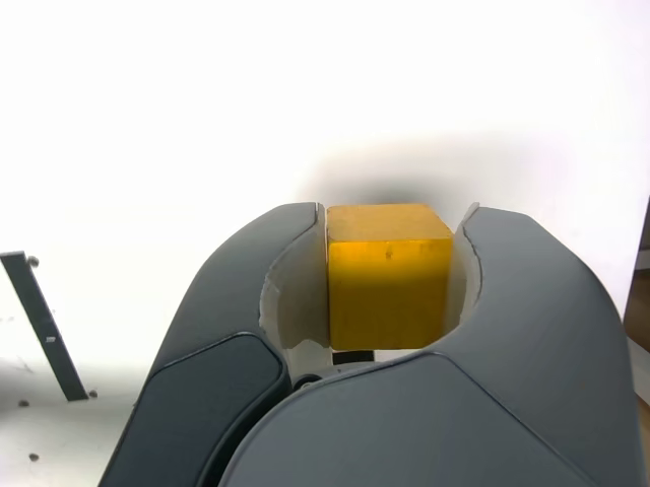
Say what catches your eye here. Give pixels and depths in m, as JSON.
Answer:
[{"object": "yellow cube", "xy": [389, 273], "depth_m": 0.117}]

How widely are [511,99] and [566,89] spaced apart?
0.040 metres

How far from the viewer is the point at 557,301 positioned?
72 mm

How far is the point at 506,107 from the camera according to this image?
0.285 metres

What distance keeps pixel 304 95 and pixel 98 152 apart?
0.506 feet

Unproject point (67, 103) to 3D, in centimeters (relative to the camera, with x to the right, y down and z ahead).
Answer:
(-17.6, -9.7, 27.2)

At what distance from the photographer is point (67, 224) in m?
0.303

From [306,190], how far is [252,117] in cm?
6.5

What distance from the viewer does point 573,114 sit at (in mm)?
289

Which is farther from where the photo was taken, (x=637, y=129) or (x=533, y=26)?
(x=637, y=129)

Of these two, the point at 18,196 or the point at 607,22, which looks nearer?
the point at 607,22

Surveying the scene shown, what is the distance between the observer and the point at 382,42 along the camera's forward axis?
0.266 meters

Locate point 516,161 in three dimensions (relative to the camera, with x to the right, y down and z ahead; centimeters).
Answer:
(14.8, -6.3, 30.1)

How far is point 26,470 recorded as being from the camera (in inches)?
15.42

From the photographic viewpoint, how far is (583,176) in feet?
1.008

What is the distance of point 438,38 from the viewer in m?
0.267

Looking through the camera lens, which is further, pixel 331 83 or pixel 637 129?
pixel 637 129

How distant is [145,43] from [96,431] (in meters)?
0.350
